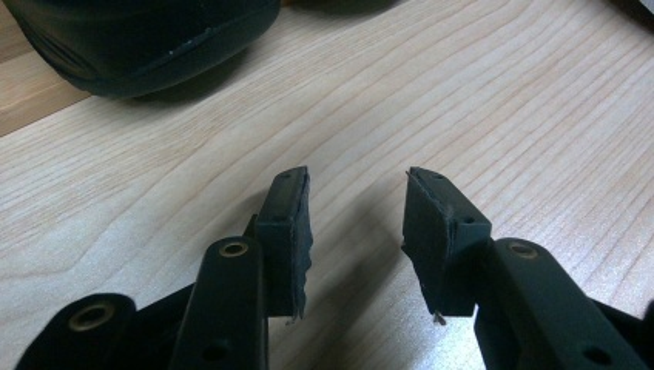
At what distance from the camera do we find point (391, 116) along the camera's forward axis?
134 mm

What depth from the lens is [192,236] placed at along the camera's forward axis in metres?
0.111

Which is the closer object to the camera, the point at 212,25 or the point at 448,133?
the point at 212,25

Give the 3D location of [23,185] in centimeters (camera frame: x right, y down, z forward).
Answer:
(-10.4, 0.0, 11.4)

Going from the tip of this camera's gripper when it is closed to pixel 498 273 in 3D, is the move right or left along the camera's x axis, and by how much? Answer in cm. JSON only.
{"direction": "right", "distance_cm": 2.3}

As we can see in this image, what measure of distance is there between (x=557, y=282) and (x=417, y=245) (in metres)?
0.034

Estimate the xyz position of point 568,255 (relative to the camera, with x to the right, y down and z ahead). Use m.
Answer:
(0.084, 0.024, 0.116)

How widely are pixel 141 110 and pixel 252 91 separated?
4.3 cm

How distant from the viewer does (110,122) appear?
0.126m

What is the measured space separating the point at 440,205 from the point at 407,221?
0.083 ft

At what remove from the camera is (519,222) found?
120 millimetres

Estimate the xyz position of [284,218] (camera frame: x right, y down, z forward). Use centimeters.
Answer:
(-0.9, 0.7, 7.3)

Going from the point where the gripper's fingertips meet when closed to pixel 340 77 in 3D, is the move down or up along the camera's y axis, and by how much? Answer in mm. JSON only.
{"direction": "up", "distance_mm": 52}

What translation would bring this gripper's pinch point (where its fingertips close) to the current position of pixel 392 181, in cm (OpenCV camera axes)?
(1.4, -0.9, 1.0)

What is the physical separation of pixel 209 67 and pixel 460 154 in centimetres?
9.6

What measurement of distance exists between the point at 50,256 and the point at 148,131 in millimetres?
52

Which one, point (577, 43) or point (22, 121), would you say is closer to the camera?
point (22, 121)

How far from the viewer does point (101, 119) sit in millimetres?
126

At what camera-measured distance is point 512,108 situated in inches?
5.49

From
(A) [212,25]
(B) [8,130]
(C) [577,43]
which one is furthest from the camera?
(C) [577,43]

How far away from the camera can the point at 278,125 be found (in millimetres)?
129

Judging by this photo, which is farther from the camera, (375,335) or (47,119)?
(47,119)

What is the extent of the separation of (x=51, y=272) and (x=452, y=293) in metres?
0.119

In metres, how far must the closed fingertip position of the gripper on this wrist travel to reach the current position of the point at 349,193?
0.008

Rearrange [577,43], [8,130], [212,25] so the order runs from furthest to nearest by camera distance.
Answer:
1. [577,43]
2. [8,130]
3. [212,25]

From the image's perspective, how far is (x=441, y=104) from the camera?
13.8 cm

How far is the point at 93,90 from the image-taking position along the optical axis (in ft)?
0.351
